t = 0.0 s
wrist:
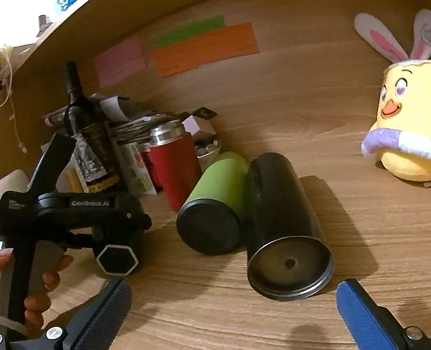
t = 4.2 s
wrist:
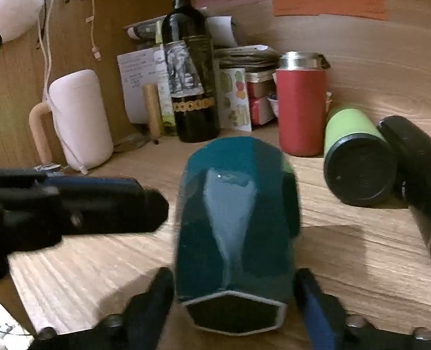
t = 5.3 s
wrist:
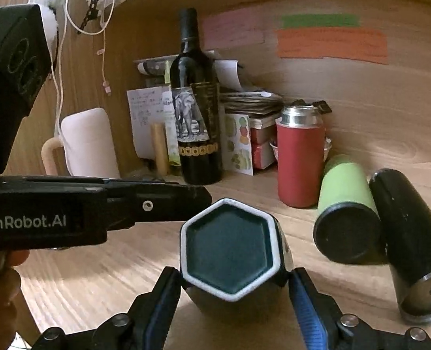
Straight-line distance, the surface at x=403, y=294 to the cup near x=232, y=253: 5.2 inches.
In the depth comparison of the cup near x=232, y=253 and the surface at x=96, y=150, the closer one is the cup near x=232, y=253.
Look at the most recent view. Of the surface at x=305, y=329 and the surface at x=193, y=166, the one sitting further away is the surface at x=193, y=166.
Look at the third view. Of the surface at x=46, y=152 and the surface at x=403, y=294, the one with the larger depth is the surface at x=46, y=152.
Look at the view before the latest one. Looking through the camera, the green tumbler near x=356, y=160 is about 6.8 inches away.
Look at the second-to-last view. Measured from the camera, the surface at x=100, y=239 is 7.5 inches away.
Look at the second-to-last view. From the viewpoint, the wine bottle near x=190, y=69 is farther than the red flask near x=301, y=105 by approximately 2.8 inches.
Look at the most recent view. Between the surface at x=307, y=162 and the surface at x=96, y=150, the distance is 12.1 inches.
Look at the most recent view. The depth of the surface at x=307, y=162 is 11.2 inches.
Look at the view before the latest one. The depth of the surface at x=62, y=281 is 5.8 inches.
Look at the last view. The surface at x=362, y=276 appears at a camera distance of 7.1 inches.
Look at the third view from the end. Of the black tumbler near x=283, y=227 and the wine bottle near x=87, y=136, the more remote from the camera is the wine bottle.
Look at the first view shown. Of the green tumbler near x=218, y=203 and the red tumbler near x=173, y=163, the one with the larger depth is the red tumbler.
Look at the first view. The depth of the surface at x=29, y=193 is 6.8 inches.
